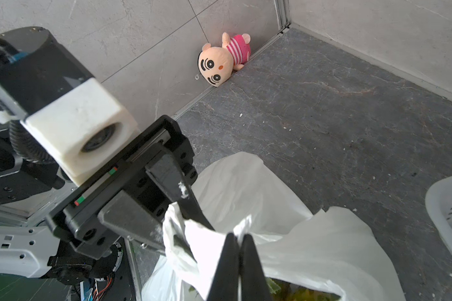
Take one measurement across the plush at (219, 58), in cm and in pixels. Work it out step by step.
Actual span ≈ 18.7 cm
Edges: (201, 73), (249, 36)
Span in the image = √((249 - 201)² + (73 - 36)²) = 61 px
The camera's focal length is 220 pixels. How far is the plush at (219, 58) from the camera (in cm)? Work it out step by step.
Depth = focal length × actual span / span in the image = 220 × 18.7 / 61 = 67.4 cm
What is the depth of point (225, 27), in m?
0.684
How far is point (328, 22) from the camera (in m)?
0.626
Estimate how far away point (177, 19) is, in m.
0.601
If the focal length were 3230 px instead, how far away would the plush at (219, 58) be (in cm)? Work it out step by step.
Depth = focal length × actual span / span in the image = 3230 × 18.7 / 61 = 990.2 cm
